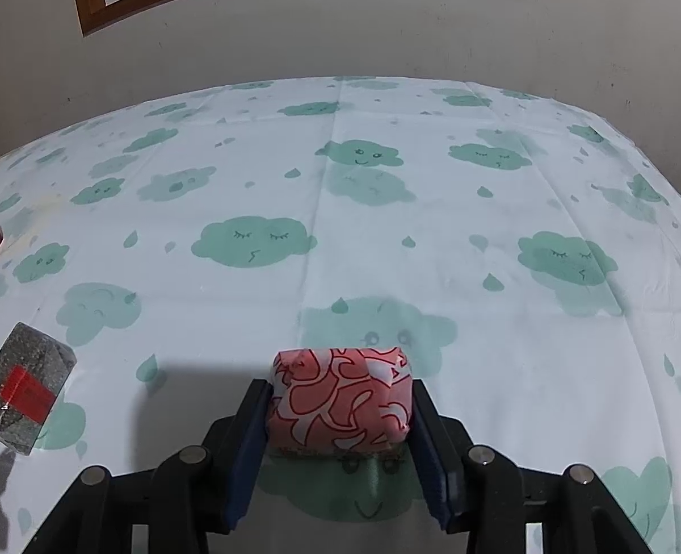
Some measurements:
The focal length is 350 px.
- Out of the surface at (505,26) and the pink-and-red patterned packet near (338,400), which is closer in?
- That's the pink-and-red patterned packet near (338,400).
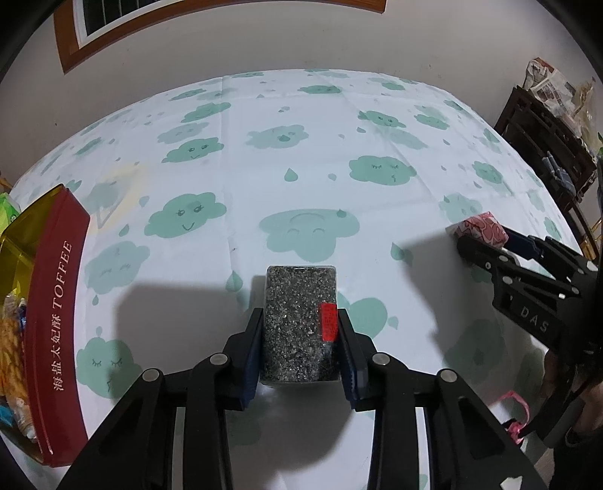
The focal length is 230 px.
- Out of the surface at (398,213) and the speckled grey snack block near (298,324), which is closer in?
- That's the speckled grey snack block near (298,324).
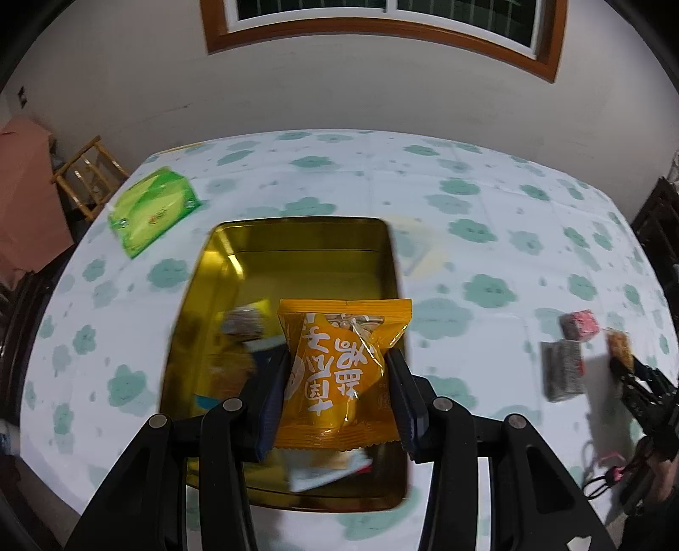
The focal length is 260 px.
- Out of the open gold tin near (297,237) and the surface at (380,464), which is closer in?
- That's the surface at (380,464).
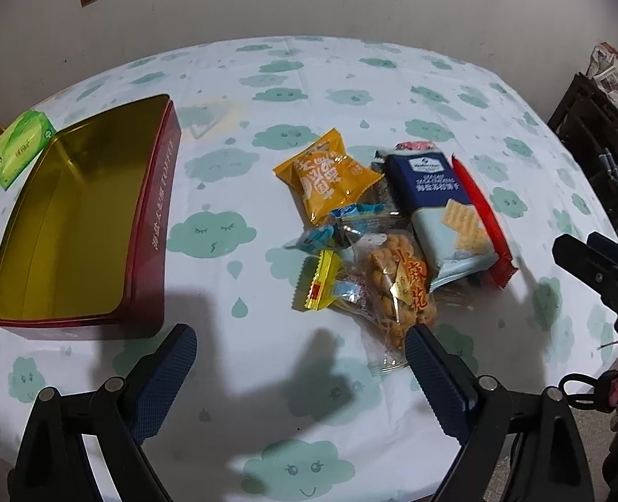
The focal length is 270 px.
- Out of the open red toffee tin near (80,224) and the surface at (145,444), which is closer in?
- That's the surface at (145,444).
